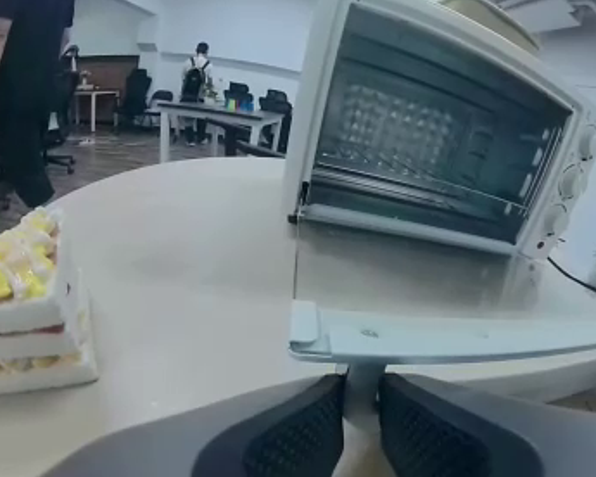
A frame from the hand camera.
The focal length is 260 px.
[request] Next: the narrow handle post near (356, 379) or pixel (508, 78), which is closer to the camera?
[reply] the narrow handle post near (356, 379)
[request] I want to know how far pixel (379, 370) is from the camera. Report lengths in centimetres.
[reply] 9.6 centimetres
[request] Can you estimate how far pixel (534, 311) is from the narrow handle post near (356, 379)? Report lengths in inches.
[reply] 10.4 inches
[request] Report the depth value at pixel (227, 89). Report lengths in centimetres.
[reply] 391.1 centimetres
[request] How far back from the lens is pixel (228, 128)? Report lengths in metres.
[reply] 1.274 metres
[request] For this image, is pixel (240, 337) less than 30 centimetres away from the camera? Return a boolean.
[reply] true
